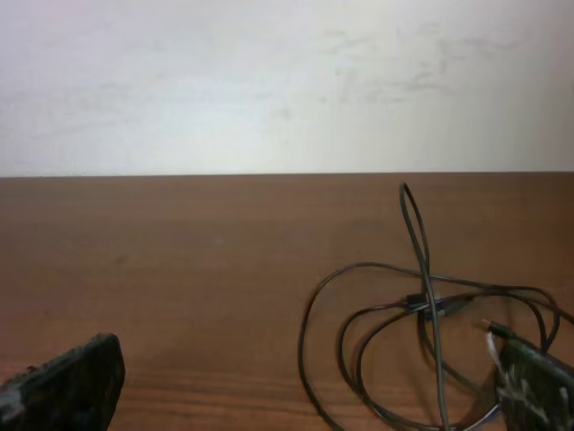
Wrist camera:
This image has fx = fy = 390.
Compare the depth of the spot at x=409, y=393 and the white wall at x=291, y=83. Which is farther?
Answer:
The white wall at x=291, y=83, it's more distant.
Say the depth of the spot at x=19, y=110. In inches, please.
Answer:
Its depth is about 24.8 in.
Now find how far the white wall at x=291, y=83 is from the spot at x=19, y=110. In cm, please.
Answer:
approx 43.0 cm
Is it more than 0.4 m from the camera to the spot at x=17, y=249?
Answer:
yes
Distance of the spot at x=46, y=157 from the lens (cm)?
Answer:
Approximately 66.5 cm.
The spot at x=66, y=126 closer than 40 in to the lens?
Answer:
yes
